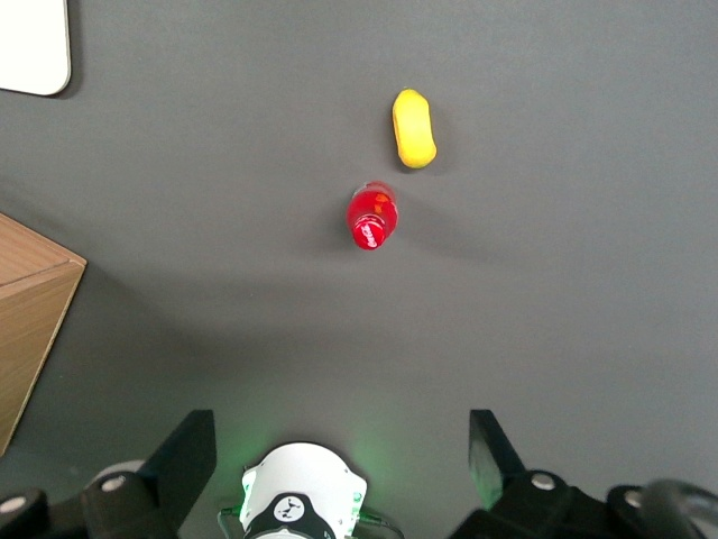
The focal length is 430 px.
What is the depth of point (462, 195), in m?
0.528
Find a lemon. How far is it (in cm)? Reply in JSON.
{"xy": [412, 120], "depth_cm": 46.0}
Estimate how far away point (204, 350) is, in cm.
59.8
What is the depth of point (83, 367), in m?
0.611
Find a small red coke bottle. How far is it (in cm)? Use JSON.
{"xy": [373, 216], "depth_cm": 36.5}
